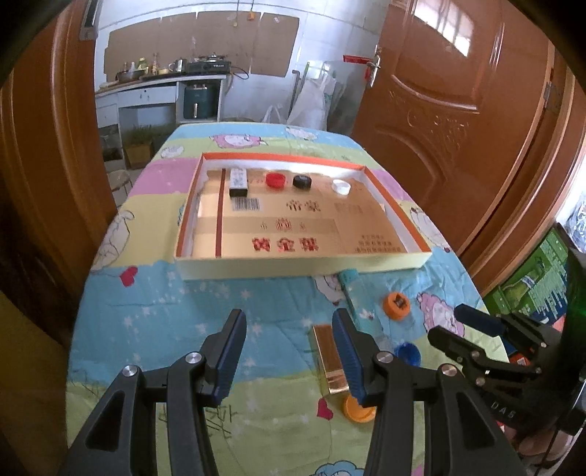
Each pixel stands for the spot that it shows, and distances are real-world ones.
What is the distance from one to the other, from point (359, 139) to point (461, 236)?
2.366ft

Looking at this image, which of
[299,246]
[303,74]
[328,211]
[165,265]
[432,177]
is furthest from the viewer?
[303,74]

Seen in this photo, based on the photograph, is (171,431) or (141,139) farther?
(141,139)

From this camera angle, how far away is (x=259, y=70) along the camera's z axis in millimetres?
1464

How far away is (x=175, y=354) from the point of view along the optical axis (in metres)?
0.152

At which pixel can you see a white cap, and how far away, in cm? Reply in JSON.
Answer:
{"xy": [341, 186], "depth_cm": 34.6}

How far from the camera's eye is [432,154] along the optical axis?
0.589 meters

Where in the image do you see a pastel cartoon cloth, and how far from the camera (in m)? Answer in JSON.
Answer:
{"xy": [154, 311], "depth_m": 0.171}

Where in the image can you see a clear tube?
[357,296]

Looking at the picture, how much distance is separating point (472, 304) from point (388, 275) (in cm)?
16.4

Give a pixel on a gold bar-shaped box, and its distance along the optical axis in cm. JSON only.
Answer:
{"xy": [327, 356], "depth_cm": 16.3}

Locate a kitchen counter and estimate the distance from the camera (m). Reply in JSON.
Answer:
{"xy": [161, 87], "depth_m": 1.030}

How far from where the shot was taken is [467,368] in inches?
4.21

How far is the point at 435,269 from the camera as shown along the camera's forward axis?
0.932 ft

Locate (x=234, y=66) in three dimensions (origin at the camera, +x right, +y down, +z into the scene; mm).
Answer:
(-483, -1613, 1362)

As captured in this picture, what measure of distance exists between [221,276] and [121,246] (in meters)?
0.132

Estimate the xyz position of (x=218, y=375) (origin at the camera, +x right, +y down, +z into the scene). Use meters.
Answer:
(-0.026, 0.043, 0.070)

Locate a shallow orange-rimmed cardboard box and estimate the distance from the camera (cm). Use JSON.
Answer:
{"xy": [293, 269], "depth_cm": 21.8}

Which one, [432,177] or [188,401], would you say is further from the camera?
[432,177]

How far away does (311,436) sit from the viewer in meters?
0.130

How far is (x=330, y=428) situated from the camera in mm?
136

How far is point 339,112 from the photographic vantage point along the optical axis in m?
1.432

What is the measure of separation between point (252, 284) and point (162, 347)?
10.4cm
